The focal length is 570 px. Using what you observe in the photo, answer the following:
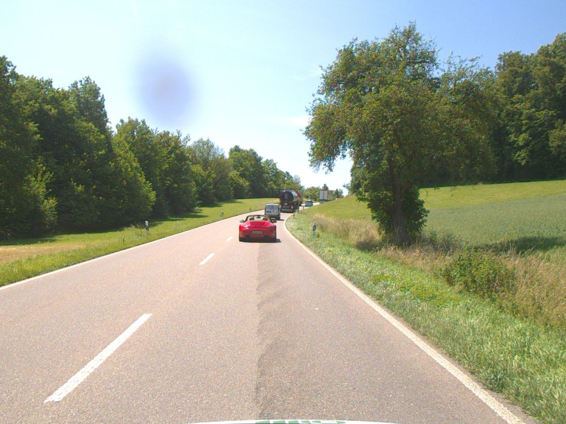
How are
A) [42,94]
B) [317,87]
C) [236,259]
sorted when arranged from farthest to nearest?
[42,94] > [317,87] > [236,259]

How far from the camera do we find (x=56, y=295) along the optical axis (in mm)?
10449

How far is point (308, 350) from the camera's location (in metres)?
6.20

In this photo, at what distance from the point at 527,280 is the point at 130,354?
34.7ft

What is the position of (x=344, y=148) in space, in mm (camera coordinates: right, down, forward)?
(3387, -3305, 31499)

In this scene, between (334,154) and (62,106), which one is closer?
(334,154)

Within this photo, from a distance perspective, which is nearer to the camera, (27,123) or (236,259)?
(236,259)

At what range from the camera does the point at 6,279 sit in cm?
1212

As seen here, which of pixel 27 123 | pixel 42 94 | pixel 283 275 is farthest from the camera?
pixel 42 94

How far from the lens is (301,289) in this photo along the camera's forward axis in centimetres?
1100

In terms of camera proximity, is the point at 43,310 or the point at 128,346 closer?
the point at 128,346

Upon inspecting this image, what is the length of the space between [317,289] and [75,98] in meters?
75.4

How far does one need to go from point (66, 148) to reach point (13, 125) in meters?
23.5

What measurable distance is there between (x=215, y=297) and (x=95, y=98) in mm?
75322

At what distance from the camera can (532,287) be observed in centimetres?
1349

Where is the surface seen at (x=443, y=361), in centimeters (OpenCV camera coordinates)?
(161, 144, 580)

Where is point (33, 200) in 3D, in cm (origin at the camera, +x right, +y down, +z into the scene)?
(-2562, -111, 5808)

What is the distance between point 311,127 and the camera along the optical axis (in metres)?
29.3

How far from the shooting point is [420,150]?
85.1ft

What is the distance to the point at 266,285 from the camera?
11.7 metres

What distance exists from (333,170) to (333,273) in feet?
59.8

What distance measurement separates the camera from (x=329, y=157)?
31004 millimetres

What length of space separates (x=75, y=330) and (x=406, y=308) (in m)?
4.63
